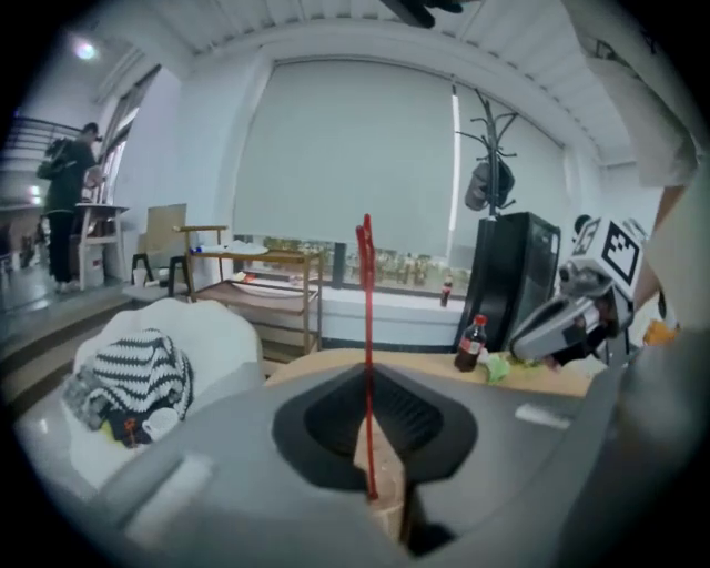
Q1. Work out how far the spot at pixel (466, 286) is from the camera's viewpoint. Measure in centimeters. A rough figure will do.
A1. 134 centimeters

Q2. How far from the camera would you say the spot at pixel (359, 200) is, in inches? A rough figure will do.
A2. 44 inches

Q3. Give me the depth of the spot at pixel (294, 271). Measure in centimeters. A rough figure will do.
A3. 140 centimeters

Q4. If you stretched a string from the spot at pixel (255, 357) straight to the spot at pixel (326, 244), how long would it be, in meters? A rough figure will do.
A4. 0.98 meters

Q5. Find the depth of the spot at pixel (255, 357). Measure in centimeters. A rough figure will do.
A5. 48 centimeters

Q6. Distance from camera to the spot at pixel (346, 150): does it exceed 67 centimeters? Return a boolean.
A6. true

